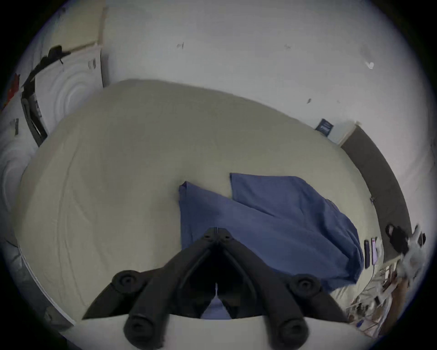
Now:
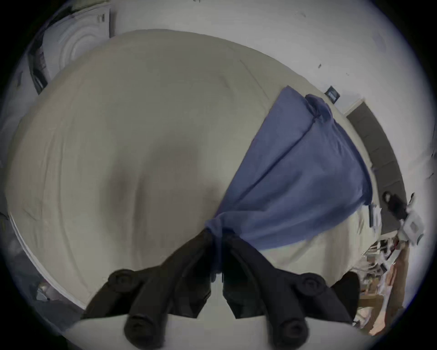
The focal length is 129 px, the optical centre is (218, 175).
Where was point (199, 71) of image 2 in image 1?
[154, 162]
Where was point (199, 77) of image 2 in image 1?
[151, 173]
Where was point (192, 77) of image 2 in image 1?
[145, 174]
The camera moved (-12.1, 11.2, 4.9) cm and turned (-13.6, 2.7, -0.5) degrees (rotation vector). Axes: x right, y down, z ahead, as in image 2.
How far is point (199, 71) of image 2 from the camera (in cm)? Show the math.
Match in image 1: (154, 162)
Lens distortion: too large to triangulate
Depth by eye ≈ 20.0 cm
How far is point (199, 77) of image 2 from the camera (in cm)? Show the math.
Match in image 1: (151, 173)
Lens distortion: too large to triangulate
Depth by eye ≈ 19.0 cm
